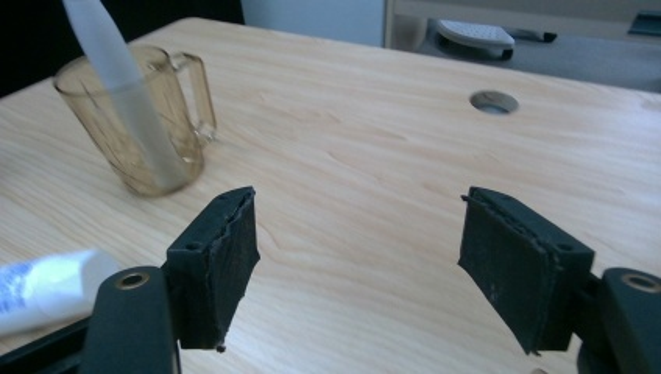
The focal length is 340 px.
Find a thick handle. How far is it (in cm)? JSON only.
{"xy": [184, 61], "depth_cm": 28.0}
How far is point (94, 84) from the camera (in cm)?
26.1
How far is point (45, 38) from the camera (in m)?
1.146
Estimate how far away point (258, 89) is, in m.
0.410
